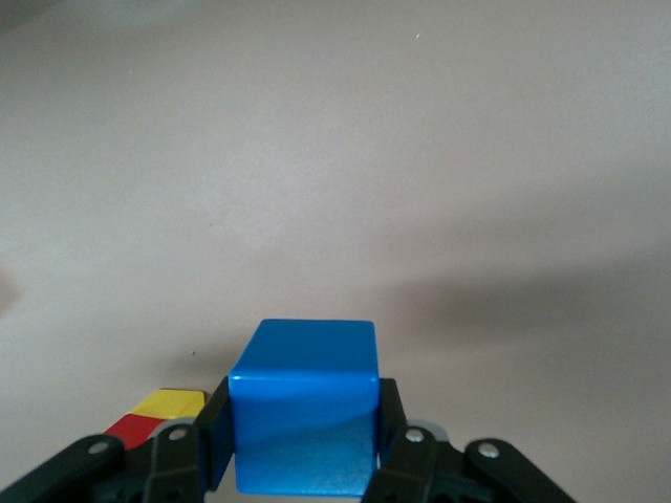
measured distance the yellow cube at column 173, row 400 to the point at column 297, row 231	190 millimetres
can see the red cube	yes
bright blue cube (x, y)	column 304, row 414
the point at column 496, row 321 depth estimate	324 millimetres
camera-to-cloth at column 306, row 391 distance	not in this picture
